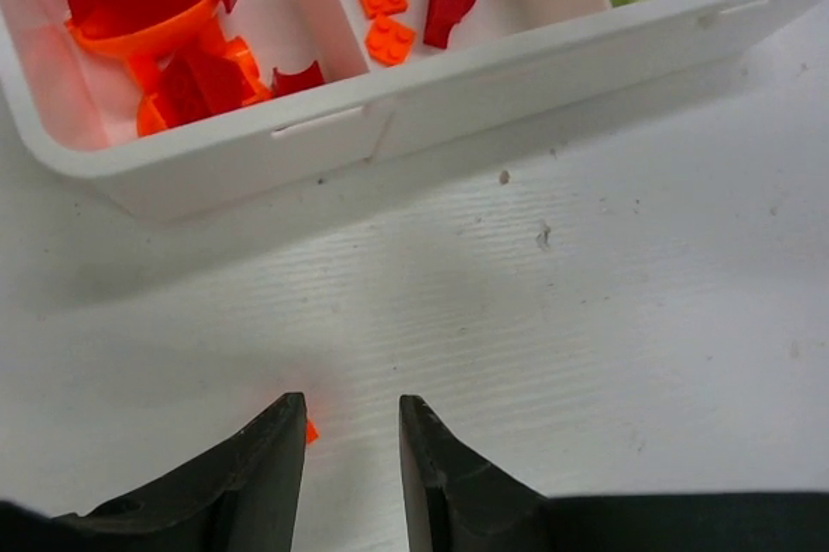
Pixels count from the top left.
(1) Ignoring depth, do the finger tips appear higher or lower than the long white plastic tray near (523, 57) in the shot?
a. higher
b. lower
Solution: b.
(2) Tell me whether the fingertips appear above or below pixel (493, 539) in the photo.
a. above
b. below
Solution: a.
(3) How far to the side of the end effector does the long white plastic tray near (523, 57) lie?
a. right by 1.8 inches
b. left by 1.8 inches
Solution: a.
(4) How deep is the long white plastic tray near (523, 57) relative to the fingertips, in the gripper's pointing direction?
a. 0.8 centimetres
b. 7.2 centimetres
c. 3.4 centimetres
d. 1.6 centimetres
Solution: b.
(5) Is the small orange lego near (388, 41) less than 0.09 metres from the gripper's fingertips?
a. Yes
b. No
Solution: b.
